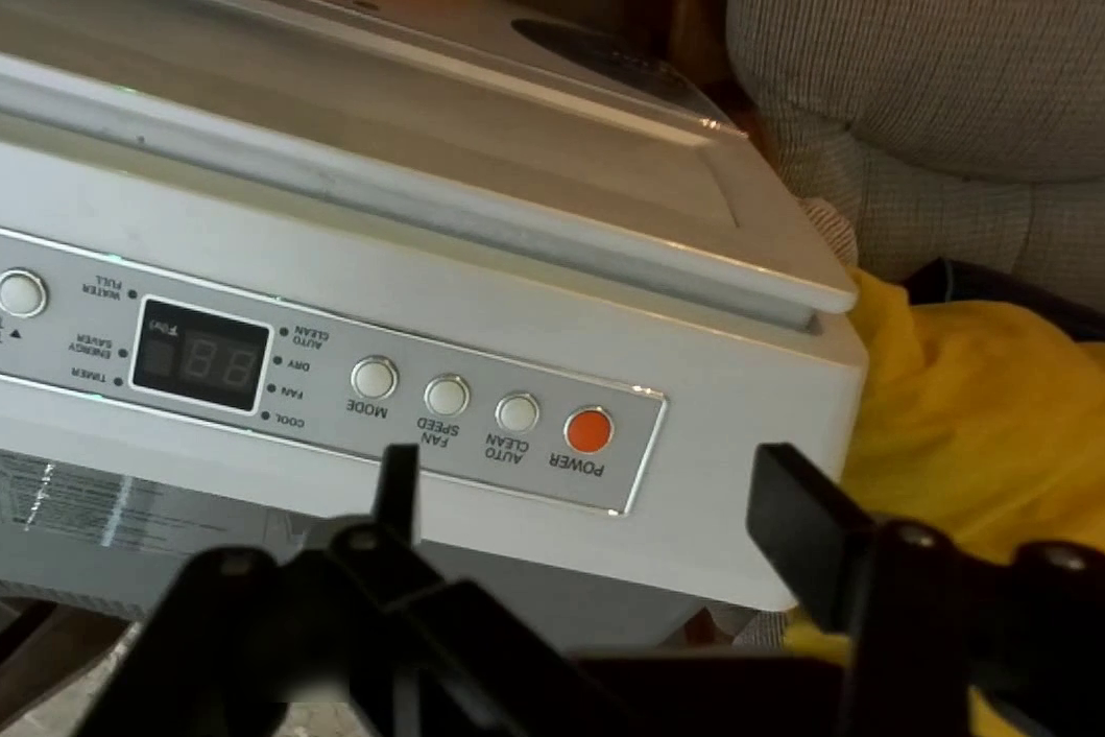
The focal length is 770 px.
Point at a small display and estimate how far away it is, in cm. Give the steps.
Pixel: (200, 348)
Endpoints: (138, 341), (261, 369)
Size in the image = √((261 − 138)² + (369 − 341)²) = 126 px
Physical size ≈ 4.0 cm
Distance = focal length × physical size / size in the image = 770 × 4.0 / 126 = 24.4 cm
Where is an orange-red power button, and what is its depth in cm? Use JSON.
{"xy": [591, 421], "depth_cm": 26.8}
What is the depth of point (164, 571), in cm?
34.3
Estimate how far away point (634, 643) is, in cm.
36.2
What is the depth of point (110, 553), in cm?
33.6
